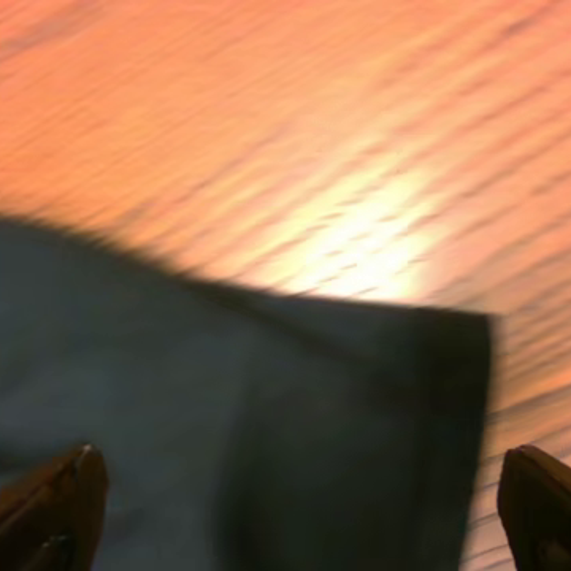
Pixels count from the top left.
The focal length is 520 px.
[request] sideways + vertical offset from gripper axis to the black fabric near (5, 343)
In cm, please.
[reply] 12cm to the left, 4cm down
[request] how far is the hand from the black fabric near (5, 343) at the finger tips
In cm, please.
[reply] roughly 16cm
